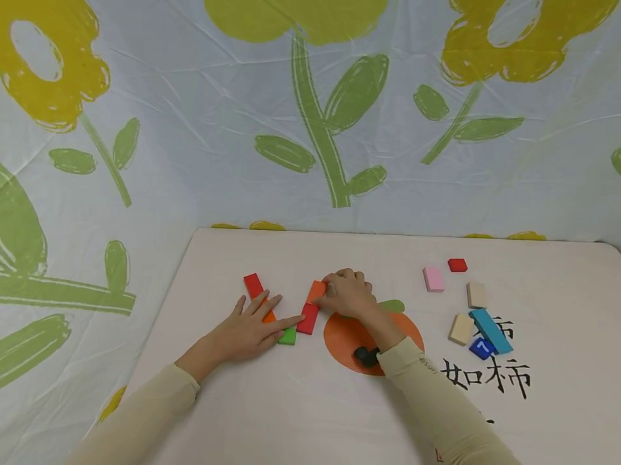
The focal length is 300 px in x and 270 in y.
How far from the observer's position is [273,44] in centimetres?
40.2

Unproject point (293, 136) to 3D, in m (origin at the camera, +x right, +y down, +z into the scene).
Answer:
(-0.030, -0.184, 0.525)

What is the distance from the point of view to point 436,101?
0.46m

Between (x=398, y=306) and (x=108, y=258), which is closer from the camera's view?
(x=108, y=258)

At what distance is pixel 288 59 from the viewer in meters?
0.42

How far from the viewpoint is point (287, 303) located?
2.055 feet

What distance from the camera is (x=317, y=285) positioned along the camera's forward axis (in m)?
0.64

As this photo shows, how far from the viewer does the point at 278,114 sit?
0.49 m

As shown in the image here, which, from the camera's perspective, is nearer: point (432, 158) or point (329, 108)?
point (329, 108)

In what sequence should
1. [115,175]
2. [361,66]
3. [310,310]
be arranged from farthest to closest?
[310,310], [115,175], [361,66]

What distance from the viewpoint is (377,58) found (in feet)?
1.35

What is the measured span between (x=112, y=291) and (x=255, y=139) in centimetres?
36.2

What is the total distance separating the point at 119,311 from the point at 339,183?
0.47m

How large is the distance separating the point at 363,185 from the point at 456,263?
0.946 ft

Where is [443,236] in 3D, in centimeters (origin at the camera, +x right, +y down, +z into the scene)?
(32.1, 1.2, 73.5)

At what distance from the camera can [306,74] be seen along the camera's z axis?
0.44 meters

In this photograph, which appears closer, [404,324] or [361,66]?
[361,66]

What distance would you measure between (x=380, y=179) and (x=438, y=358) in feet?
1.25

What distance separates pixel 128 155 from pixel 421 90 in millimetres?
474

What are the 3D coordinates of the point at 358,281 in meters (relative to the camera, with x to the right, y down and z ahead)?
(0.092, 0.106, 0.585)

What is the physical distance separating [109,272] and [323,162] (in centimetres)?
41.5

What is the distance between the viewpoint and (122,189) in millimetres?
485

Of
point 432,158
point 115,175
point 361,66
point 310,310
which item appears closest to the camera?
point 361,66
